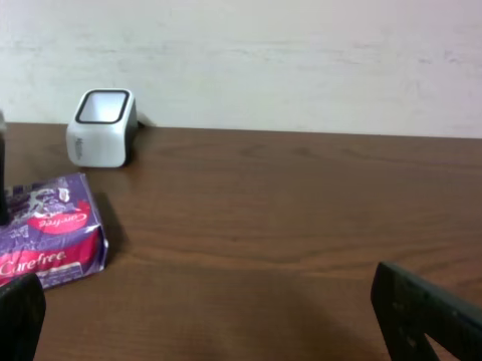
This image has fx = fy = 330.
To get my fingers lined up with the purple pack, which way and how far do I move sideways, in m? Round it. Return JSON. Count right as positive.
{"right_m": -0.13}
